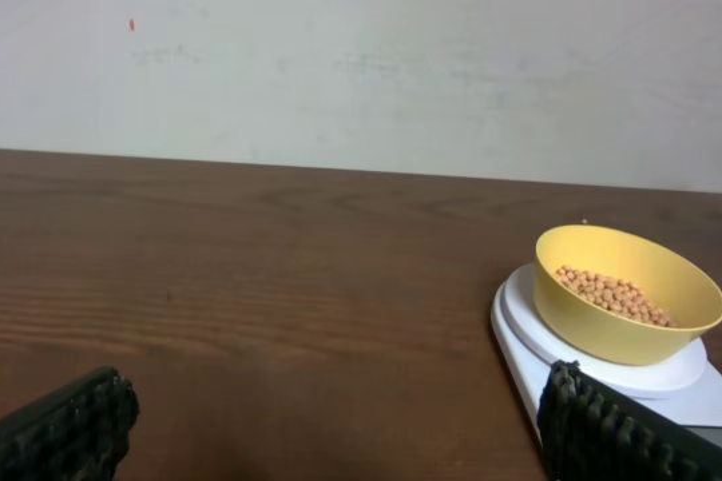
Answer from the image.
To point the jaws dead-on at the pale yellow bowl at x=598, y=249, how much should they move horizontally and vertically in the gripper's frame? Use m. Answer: Shift 0.208 meters to the right and 0.088 meters down.
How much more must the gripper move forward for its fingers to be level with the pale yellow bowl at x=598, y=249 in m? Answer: 0.241 meters or so.
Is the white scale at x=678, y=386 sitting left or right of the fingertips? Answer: Right, as far as I can tell.
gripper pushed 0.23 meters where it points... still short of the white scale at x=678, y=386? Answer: No.
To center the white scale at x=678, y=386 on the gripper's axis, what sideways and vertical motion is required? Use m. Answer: The in-plane displacement from the gripper axis to the white scale at x=678, y=386 amounts to 0.216 meters to the right and 0.132 meters down.
